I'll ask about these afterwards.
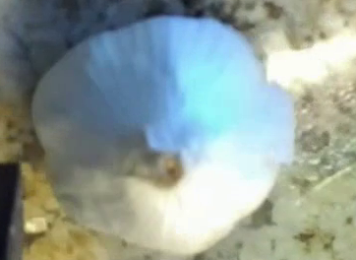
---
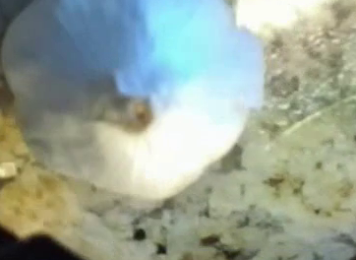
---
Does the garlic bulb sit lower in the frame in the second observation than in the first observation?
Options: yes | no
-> no
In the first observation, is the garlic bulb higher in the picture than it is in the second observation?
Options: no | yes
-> no
